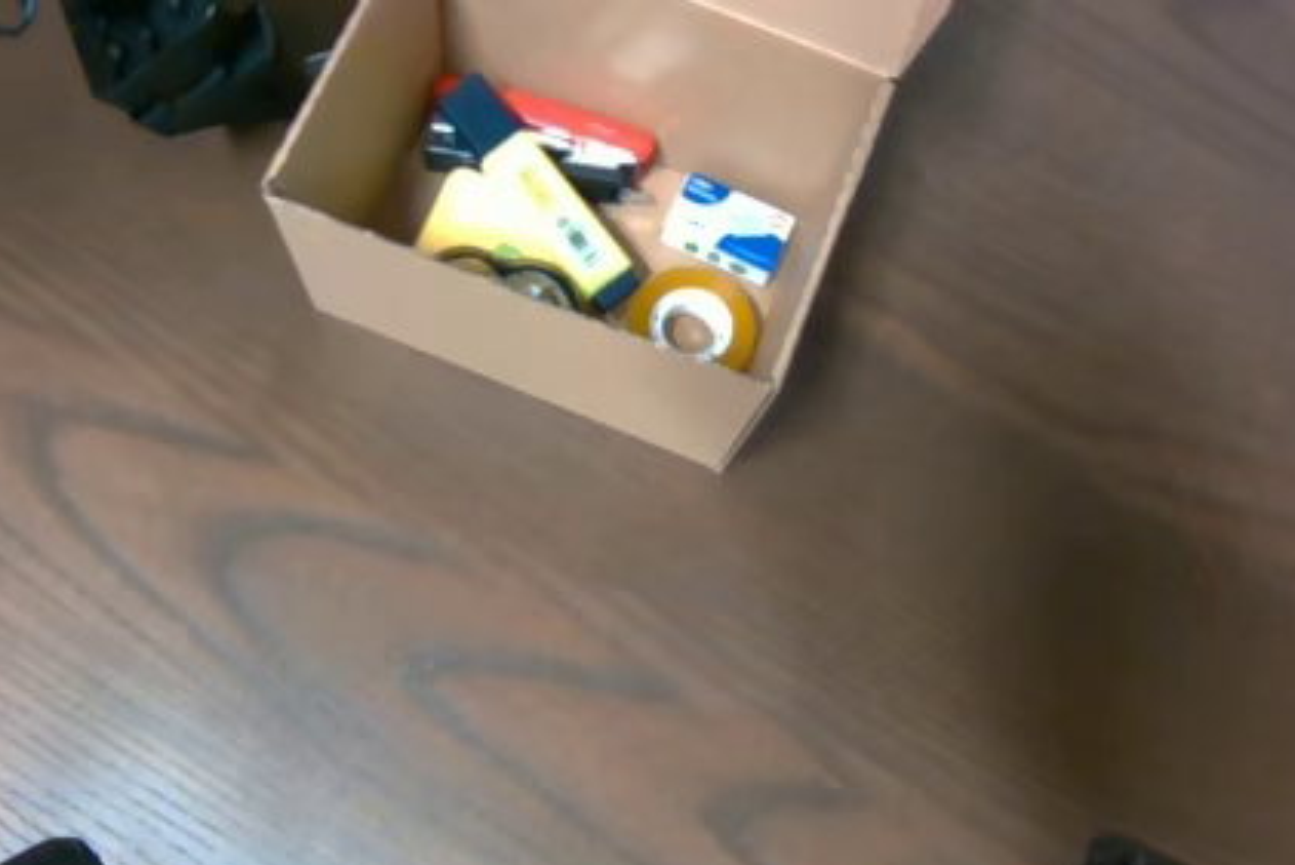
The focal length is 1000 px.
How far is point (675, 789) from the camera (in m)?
0.402
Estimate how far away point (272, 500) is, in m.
0.417
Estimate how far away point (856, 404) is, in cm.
44.3
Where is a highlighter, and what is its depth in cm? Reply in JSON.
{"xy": [515, 167], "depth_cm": 41.8}
